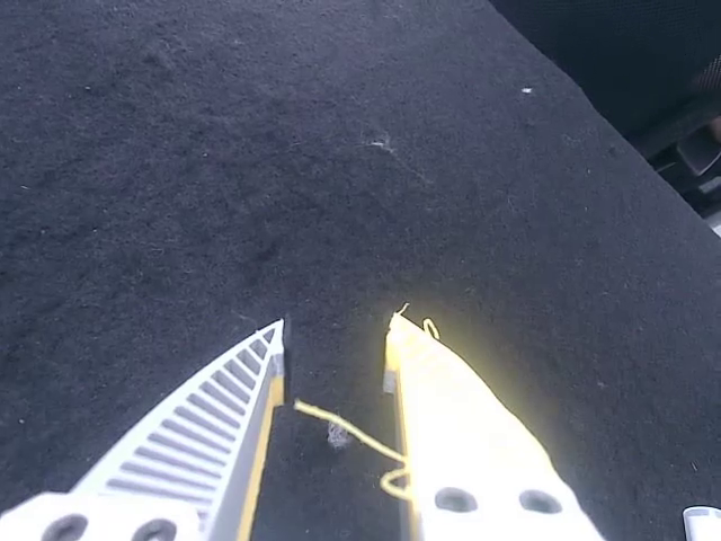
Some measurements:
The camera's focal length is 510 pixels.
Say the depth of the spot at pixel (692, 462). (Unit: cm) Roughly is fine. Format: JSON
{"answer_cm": 26}
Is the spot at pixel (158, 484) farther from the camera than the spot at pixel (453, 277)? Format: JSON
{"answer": false}
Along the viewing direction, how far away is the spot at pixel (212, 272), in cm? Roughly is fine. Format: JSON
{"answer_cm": 19}
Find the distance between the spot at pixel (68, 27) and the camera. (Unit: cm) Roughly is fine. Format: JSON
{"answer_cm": 21}
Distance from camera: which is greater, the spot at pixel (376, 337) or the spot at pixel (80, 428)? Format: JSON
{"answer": "spot at pixel (376, 337)"}
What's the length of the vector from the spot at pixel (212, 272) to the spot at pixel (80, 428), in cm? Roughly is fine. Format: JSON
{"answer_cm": 7}
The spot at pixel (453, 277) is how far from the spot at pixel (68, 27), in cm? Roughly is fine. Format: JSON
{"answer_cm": 20}
